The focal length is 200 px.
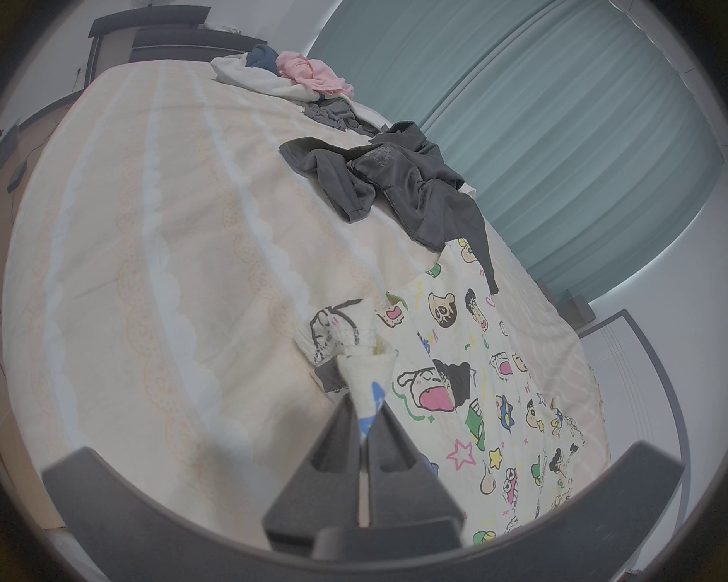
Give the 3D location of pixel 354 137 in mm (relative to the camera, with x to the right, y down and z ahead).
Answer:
(-22, -367, 407)

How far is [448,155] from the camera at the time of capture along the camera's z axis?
1.152 metres

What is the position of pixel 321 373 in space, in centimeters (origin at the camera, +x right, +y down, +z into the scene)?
(-2.3, 4.4, 10.2)

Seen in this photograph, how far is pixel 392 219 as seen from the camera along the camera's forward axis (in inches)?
9.82

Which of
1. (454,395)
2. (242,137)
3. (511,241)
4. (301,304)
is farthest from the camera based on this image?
(511,241)

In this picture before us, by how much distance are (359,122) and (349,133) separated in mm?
106

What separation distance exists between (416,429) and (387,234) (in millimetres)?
192

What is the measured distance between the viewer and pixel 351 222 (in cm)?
20.4

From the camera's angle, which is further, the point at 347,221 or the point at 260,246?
the point at 347,221

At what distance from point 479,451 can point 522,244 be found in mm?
1488

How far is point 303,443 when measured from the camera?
0.273 feet

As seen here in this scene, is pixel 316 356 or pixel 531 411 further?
pixel 531 411

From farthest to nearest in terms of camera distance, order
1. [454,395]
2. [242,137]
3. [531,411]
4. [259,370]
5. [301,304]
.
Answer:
[531,411] > [242,137] > [454,395] > [301,304] > [259,370]

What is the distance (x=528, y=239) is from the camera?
1.101m

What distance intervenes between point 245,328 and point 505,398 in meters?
0.287

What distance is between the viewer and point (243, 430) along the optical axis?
73 millimetres

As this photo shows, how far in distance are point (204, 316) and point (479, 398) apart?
0.788 ft

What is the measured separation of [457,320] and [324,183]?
7.82 inches

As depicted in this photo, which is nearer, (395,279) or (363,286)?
(363,286)

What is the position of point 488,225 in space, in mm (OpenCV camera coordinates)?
(655, -342, 922)

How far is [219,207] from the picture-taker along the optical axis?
0.127 m

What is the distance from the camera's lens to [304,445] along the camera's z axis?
8.3cm

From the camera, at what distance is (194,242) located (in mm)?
104
